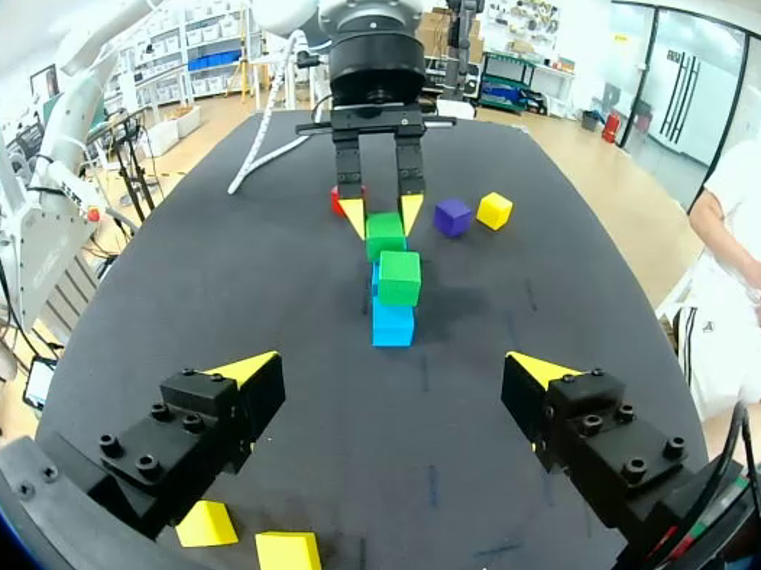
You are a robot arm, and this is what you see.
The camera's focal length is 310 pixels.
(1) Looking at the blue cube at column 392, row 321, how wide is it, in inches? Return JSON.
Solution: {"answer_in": 1.2}
